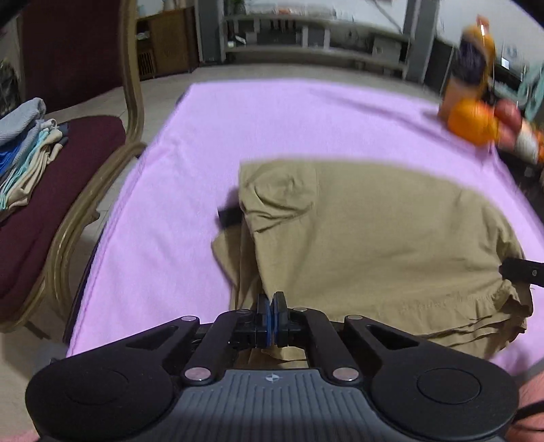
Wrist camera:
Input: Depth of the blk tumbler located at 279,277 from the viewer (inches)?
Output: not visible
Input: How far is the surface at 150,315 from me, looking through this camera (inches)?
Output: 6.9
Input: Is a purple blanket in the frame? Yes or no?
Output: yes
